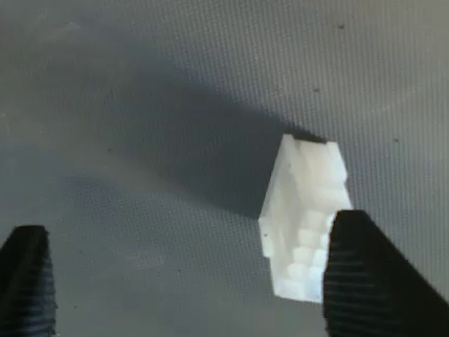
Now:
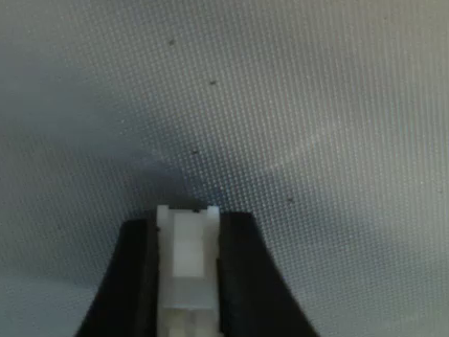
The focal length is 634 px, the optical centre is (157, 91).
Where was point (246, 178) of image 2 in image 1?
[356, 118]
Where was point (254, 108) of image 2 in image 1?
[373, 55]
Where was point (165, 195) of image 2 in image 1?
[283, 129]
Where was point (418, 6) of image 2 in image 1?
out of view
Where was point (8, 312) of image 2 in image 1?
[130, 225]
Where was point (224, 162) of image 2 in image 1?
[339, 103]
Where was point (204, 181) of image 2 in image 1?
[319, 119]
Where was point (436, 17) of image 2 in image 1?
out of view
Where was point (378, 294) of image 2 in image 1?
out of view
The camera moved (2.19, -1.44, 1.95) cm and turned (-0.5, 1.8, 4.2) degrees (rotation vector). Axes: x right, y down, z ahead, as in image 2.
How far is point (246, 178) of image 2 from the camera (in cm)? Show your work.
Same point in image 1: (356, 118)
Lens distortion: small
With the camera's turn undone = (356, 118) rotated by (0.5, -1.8, -4.2) degrees = (336, 98)
Parallax in x = 336 - 246 = 90 px
Pixels from centre = 336 - 157 = 179 px
Depth = (focal length · move right - pixels from centre · move ahead) / parallax = (634 · 2.19 - 179 · 1.95) / 90 = (1388.46 - 349.05) / 90 = 1039.41 / 90 = 11.5 cm
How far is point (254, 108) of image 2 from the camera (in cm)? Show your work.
Same point in image 1: (373, 55)
Lens distortion: small
With the camera's turn undone = (373, 55) rotated by (0.5, -1.8, -4.2) degrees = (348, 35)
Parallax in x = 348 - 254 = 94 px
Pixels from centre = 348 - 157 = 191 px
Depth = (focal length · move right - pixels from centre · move ahead) / parallax = (634 · 2.19 - 191 · 1.95) / 94 = (1388.46 - 372.45) / 94 = 1016.01 / 94 = 10.8 cm
